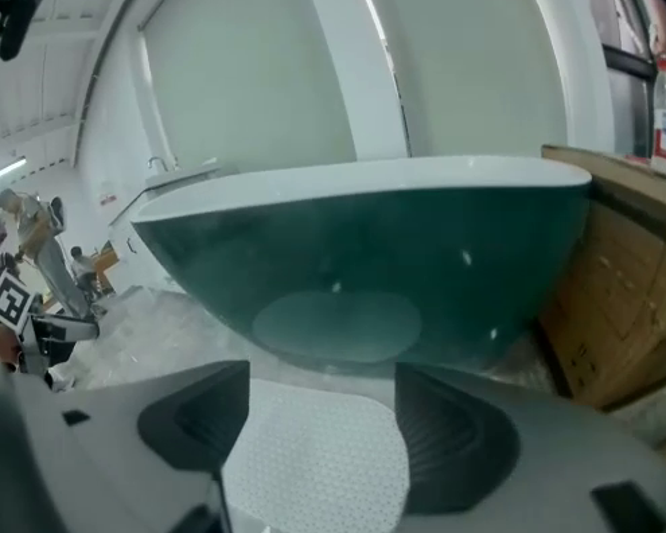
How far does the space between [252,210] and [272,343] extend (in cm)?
41.4

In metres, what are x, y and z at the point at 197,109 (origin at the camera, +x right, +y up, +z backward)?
(-0.945, 1.116, -1.038)

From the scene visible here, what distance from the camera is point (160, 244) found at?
1.261ft

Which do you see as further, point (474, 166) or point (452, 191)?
point (474, 166)

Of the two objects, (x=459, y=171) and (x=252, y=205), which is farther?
(x=459, y=171)

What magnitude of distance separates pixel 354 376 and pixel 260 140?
1.28m

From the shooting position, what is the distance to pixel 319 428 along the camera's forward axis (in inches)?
18.01

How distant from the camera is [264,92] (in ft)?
2.88

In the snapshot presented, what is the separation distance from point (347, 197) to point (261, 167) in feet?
3.74

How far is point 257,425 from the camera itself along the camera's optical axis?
482 millimetres

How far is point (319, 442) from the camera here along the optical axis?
16.68 inches

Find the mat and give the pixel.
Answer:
(320, 466)

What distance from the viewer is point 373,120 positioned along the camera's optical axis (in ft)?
2.32

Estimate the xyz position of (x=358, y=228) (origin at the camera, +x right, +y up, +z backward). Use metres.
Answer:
(0.033, 0.048, -0.253)

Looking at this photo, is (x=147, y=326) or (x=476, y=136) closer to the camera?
(x=476, y=136)

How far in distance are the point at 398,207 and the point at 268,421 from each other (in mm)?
639

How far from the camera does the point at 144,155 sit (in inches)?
47.97

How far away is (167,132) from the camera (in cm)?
121.0
